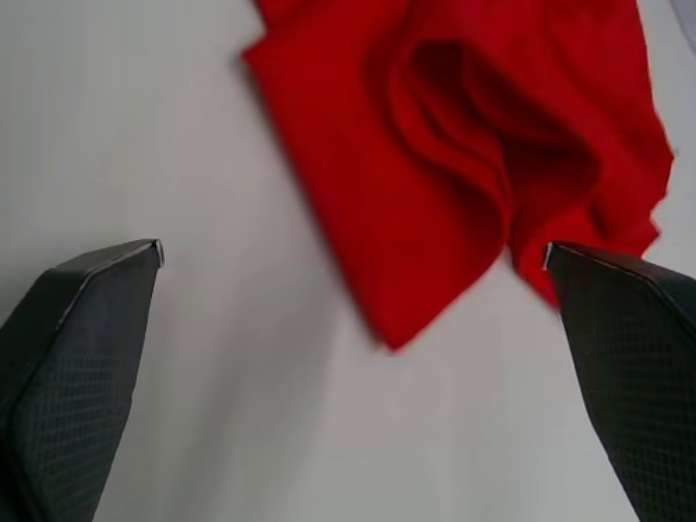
Which is at a greater distance from the camera, the spot at pixel (11, 381) or the spot at pixel (363, 465)? the spot at pixel (363, 465)
The spot at pixel (300, 242) or the spot at pixel (593, 261), which one's closer? the spot at pixel (593, 261)
How much further away from here is the spot at pixel (631, 46) than the spot at pixel (401, 349)? Roughly is fine. Write numbers in words. fourteen centimetres
I need to know: is the spot at pixel (686, 464) over 3.3 centimetres from the camera? True or false? true
If you measured straight from the spot at pixel (401, 349) to the spot at pixel (300, 242) with a ruler, what would you get? Roughly is fine. Write numbers in words. four centimetres
distance the spot at pixel (593, 261) and the spot at pixel (686, 464)
Roughly is fine. Write numbers in words. three centimetres
distance the spot at pixel (11, 381) and the spot at pixel (363, 465)
Roughly is fine. Write numbers in words. eight centimetres
